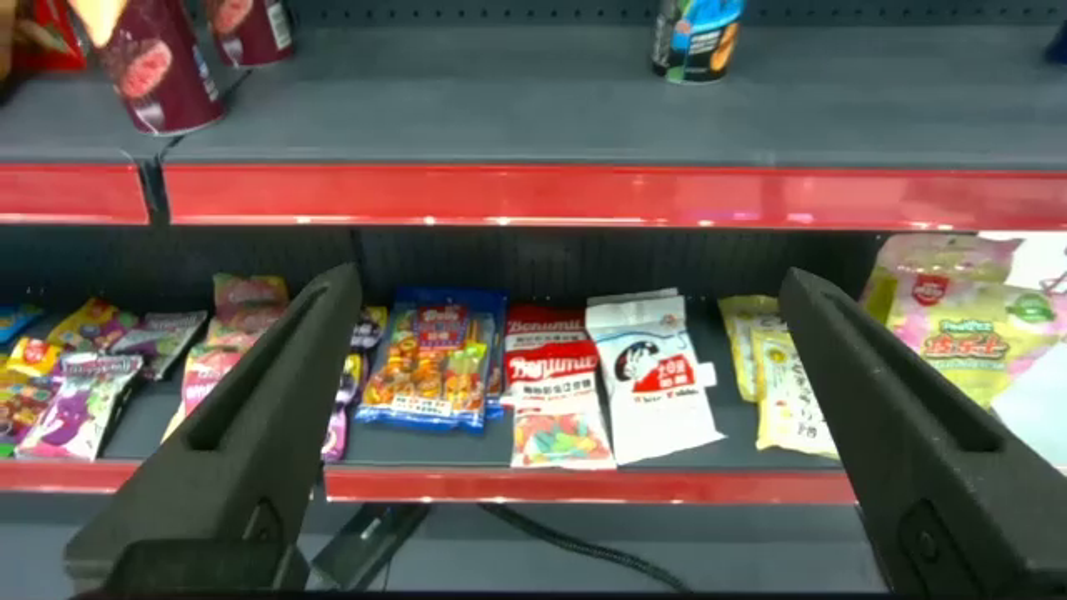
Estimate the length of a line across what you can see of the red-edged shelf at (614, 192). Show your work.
Physical size ≈ 3.8 cm
Endpoints: (614, 226), (615, 168)
Apparent size = √((615 − 614)² + (226 − 168)²) = 58 px
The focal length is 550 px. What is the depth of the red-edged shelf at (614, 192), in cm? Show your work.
Distance from the camera = focal length × physical size / apparent size = 550 × 3.8 / 58 = 36.0 cm
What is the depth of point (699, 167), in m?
0.362
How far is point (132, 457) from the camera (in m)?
0.681
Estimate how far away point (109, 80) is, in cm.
47.9
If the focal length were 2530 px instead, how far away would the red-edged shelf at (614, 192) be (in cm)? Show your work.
Distance from the camera = focal length × physical size / apparent size = 2530 × 3.8 / 58 = 165.8 cm
